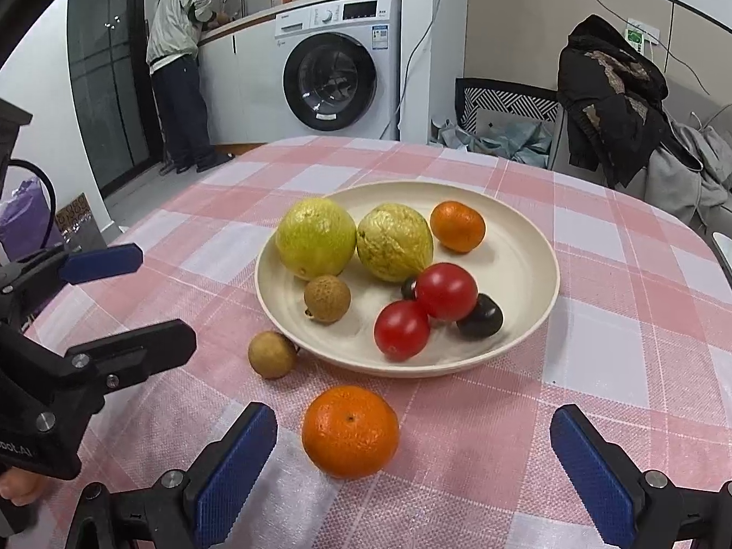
- Approaching the small brown fruit at pixel (327,294) to sweep it over to the red tomato at pixel (445,287): come at it from the right or left, in camera terms?
- left
- Turn the picture a full 360 degrees. Is the small brown fruit at pixel (327,294) now to the left or right of the red tomato at pixel (445,287)?
- left
